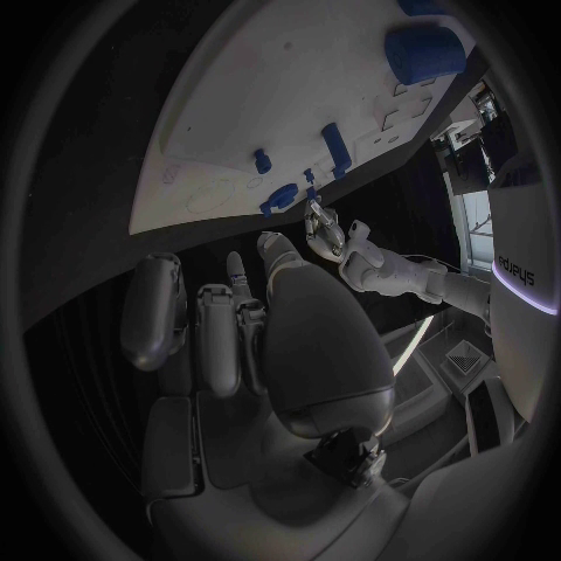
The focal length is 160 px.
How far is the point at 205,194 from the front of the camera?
162mm

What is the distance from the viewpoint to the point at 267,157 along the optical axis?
0.386 ft

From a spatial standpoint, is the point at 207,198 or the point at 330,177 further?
the point at 330,177

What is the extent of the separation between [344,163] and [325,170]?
0.144 meters

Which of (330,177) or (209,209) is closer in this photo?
(209,209)

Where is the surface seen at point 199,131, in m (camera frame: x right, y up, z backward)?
(-0.045, 0.069, -0.069)

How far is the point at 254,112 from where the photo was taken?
0.251 ft

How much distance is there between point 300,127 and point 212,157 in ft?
0.248

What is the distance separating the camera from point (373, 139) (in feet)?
0.601

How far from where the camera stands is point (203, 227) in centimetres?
25.5

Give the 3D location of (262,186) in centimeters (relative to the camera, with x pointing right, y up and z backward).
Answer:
(-2.2, 11.2, -22.1)

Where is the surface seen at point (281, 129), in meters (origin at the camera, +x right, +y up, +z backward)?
(0.003, 0.095, -0.102)

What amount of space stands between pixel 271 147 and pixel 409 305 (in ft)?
4.881

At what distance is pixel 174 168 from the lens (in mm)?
99

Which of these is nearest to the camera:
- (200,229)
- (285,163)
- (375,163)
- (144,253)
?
(285,163)

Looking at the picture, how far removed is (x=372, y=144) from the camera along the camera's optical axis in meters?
0.200

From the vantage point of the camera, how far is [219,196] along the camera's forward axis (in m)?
0.184

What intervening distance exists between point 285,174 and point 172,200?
16.3 cm

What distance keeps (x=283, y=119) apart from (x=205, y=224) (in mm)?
203

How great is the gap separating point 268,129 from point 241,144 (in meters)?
0.022

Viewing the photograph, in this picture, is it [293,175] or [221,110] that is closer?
[221,110]

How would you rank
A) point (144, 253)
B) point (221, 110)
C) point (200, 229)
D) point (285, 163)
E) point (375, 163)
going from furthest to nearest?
point (375, 163) > point (200, 229) > point (144, 253) > point (285, 163) > point (221, 110)

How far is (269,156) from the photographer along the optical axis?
0.132 meters
